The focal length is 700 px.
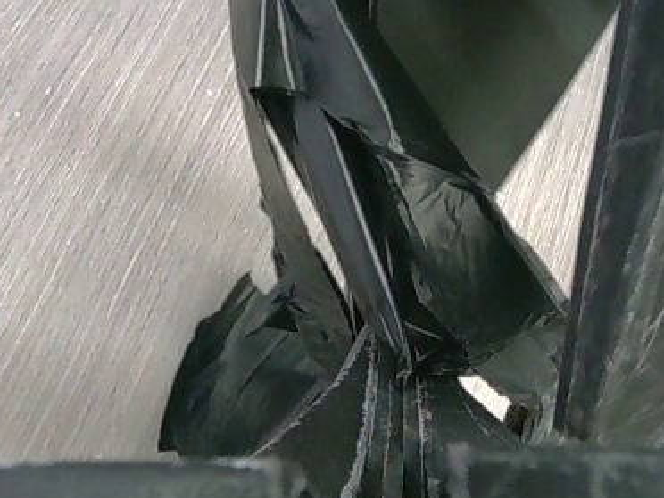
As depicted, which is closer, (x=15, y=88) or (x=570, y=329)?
(x=570, y=329)

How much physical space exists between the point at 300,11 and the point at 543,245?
36.9cm

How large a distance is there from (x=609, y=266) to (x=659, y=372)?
0.02m

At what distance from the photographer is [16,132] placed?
0.42 meters

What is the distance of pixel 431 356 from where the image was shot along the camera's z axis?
12.3 cm

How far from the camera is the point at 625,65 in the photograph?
0.07 metres

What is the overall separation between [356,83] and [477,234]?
38mm

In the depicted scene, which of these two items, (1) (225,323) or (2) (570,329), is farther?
(1) (225,323)

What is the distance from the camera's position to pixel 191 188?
42.5 cm

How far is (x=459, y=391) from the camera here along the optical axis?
4.08 inches

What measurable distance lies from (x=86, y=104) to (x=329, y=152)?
35.2cm

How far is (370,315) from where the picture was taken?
0.13m

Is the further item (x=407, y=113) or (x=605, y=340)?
(x=407, y=113)

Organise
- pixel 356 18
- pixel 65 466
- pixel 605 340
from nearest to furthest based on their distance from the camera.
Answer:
pixel 65 466
pixel 605 340
pixel 356 18

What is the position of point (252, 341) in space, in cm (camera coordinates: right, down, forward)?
(-4.3, 5.2, 39.9)

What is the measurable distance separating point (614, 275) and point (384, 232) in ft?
0.17

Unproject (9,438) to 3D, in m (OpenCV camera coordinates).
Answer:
(-0.163, 0.097, 0.376)

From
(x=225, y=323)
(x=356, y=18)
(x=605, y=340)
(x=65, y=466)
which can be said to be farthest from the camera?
(x=225, y=323)

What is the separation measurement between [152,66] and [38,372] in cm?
19.0

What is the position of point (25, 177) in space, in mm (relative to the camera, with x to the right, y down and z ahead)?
(-170, -40, 414)

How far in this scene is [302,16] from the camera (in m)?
0.11

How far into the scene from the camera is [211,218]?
0.42m

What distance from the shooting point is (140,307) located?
0.40 m
